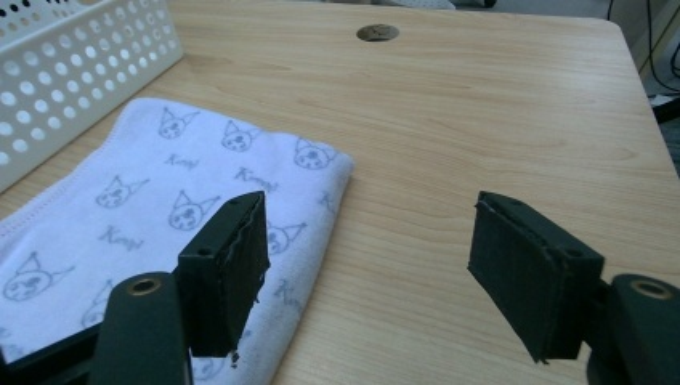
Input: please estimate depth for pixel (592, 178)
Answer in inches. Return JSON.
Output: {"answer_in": 8.8}
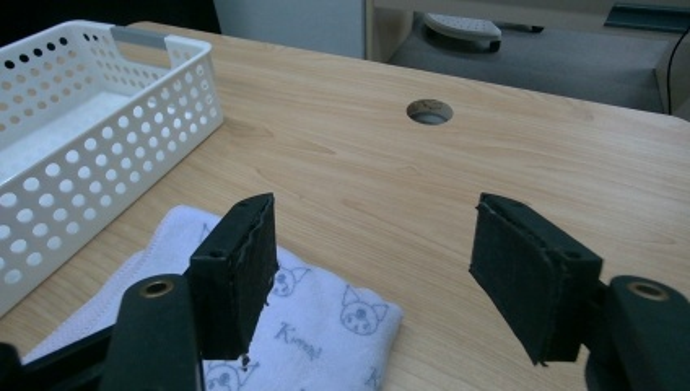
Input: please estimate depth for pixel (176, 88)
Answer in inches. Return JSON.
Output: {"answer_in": 12.1}
